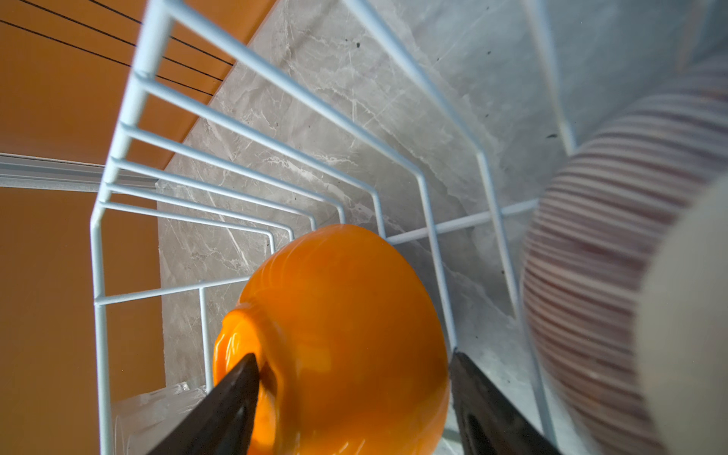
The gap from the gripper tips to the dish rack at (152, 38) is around eleven centimetres.
